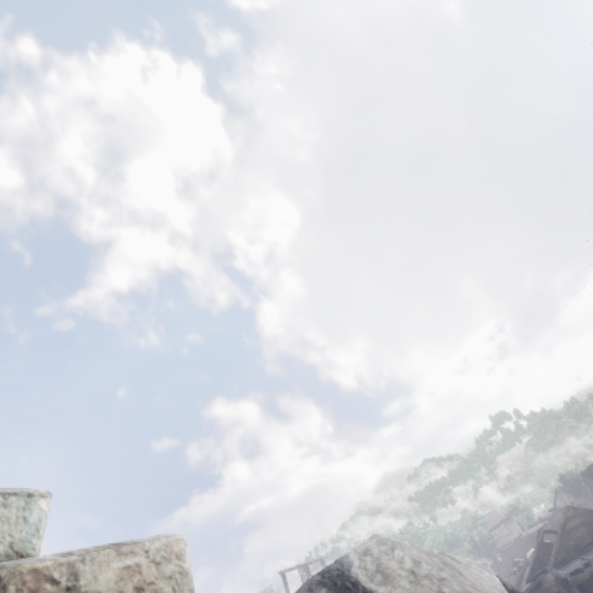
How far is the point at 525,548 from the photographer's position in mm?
75429

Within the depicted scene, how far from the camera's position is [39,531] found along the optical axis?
2845mm

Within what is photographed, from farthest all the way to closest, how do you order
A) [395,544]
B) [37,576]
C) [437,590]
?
[37,576]
[395,544]
[437,590]

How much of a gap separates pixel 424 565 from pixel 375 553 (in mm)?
116

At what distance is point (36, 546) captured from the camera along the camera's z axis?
2.80 m

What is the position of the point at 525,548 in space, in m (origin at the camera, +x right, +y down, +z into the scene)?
(38.35, 40.92, 75.43)

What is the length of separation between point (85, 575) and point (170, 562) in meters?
0.35

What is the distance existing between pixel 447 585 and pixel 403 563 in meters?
0.11

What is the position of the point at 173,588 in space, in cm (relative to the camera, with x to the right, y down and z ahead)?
(-45, 111, 190)

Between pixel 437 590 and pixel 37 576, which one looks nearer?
pixel 437 590

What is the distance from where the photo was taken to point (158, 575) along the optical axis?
188 cm

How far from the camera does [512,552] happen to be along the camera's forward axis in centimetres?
7622

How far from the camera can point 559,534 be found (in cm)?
3677

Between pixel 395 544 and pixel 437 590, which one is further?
pixel 395 544

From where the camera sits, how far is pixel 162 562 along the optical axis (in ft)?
6.33

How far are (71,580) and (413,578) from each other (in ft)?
4.02

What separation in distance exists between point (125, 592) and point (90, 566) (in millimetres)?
159

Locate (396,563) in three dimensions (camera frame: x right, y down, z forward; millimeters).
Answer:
(240, 607, 1081)

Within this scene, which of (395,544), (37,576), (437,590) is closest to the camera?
(437,590)

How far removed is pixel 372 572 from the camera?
3.45 feet

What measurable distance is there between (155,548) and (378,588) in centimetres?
125

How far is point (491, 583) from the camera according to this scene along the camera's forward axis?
109 centimetres
